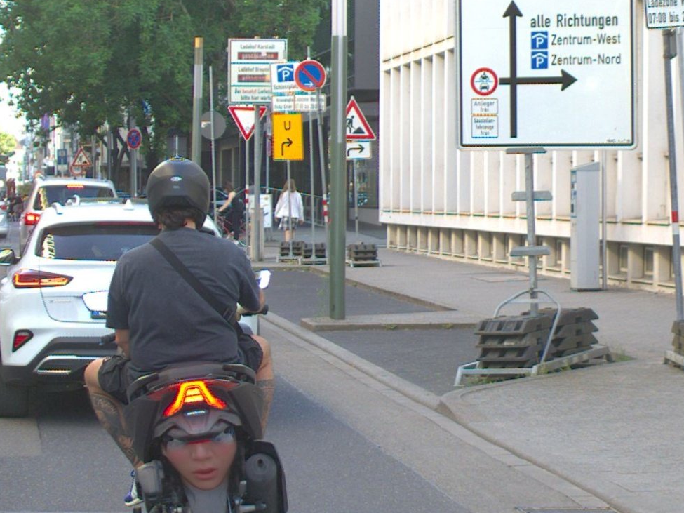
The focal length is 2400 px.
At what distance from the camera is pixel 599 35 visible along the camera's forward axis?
2003 cm

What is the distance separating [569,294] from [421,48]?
67.7 feet

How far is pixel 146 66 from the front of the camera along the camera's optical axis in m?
70.9

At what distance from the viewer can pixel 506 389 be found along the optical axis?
18.3 m

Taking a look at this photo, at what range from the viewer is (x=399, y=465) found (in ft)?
47.4

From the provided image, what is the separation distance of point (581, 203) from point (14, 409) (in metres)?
19.5

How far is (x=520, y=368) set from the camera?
19.6m

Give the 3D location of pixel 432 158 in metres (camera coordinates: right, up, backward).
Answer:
(1.86, 2.00, -49.51)

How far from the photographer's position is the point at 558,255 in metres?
37.9

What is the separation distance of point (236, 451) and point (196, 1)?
2255 inches

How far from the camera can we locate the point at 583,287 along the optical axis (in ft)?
106

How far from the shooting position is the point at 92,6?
6406 centimetres

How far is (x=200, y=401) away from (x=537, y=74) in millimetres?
11567

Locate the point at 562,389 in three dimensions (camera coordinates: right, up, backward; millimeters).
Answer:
(1671, -1000, -18240)

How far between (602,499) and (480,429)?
369 centimetres

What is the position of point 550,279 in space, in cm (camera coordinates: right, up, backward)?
(299, -33, -3453)

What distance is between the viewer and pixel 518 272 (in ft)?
121
